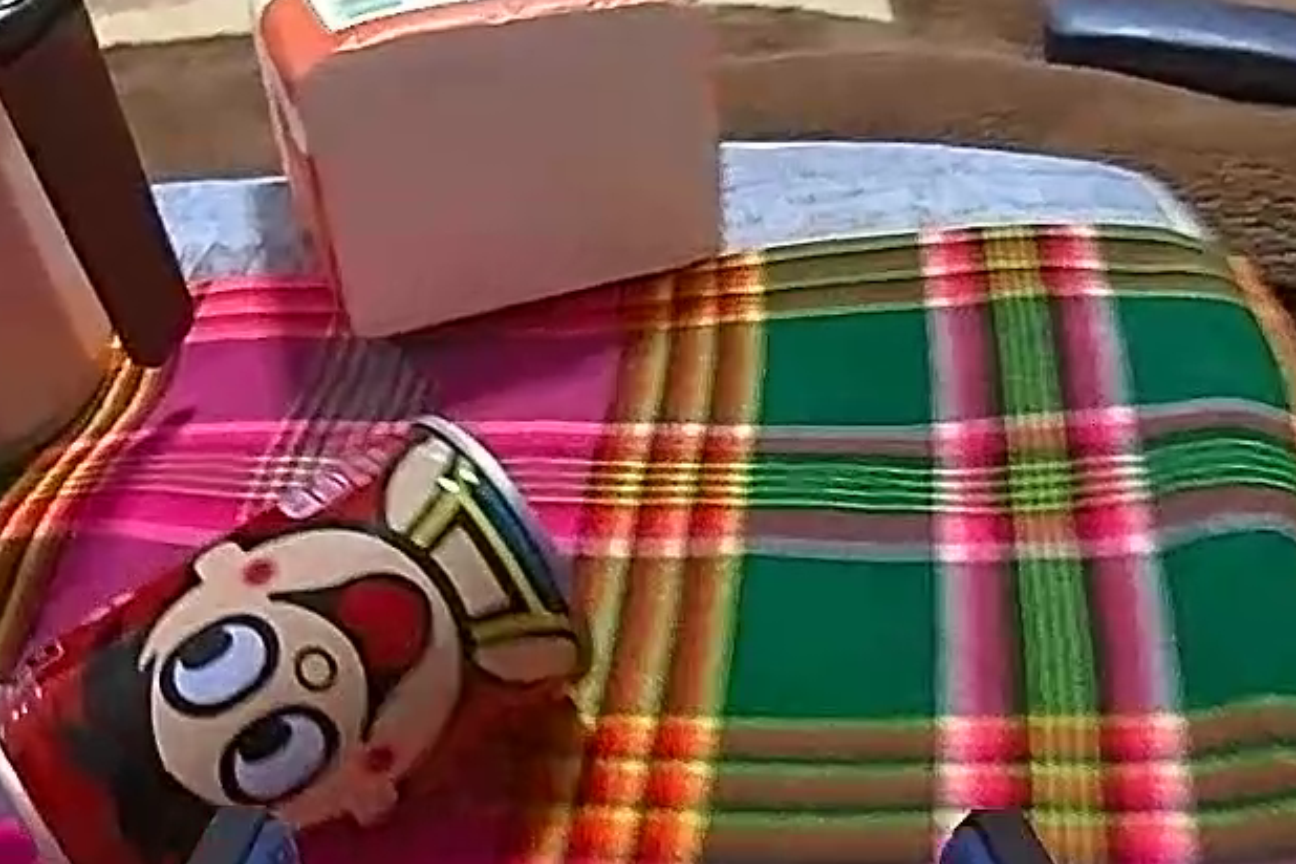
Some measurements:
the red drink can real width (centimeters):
4
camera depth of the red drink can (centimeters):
17
